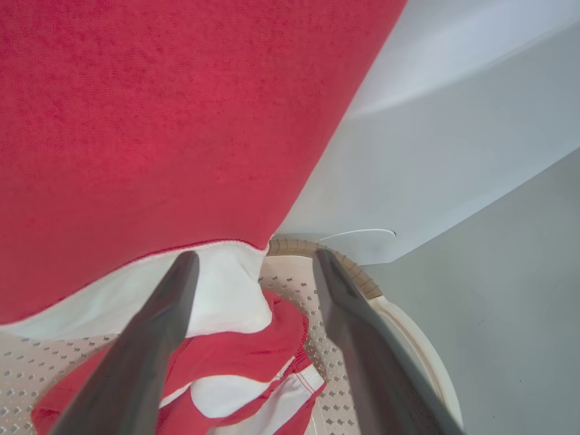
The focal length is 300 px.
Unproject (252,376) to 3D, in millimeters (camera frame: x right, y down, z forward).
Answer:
(-28, 121, 215)

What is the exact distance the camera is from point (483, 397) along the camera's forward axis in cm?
37.1

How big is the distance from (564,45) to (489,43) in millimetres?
29

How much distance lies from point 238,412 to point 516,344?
1.355ft

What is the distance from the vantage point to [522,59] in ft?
0.40

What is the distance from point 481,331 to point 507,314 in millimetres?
65

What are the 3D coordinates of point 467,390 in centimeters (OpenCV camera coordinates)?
(21.8, 21.3, 36.8)

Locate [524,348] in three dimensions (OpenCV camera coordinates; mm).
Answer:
(328, 185, 430)

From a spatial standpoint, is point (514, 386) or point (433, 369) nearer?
point (433, 369)

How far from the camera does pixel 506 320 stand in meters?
0.44

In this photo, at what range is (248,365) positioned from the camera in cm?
21.8

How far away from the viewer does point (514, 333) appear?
1.436 feet

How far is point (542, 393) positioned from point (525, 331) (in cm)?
8.3

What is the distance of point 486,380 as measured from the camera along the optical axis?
1.257 feet

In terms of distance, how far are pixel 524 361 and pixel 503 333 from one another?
44 millimetres

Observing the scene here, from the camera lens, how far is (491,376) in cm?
38.9

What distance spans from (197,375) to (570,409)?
0.52 metres

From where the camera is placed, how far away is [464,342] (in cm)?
40.1

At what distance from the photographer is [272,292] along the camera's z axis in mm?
254
